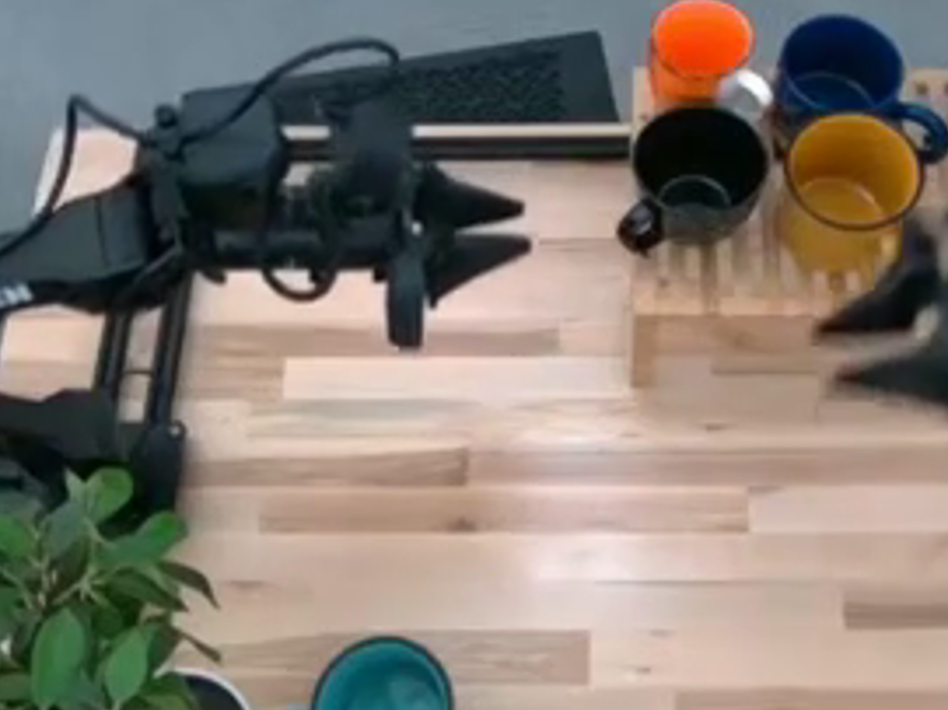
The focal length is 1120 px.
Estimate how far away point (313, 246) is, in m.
0.715
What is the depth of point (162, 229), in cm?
69.5
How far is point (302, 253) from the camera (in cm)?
71.7
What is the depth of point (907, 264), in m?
0.704
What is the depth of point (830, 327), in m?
0.719
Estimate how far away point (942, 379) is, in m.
0.673
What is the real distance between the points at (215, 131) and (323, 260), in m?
0.115
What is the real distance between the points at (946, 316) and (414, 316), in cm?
33.0
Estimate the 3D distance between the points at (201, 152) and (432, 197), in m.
0.174
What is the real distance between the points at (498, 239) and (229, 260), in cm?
17.3
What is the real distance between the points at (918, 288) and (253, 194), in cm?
41.9
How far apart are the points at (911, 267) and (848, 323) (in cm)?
5.3
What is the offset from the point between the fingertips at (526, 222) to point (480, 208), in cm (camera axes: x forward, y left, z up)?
0.9, 3.2, 1.0
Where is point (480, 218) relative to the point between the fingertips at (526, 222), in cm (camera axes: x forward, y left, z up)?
1.5, 3.3, 0.4
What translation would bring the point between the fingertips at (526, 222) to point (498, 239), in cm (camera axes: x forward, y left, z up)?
-3.0, 1.7, -1.4
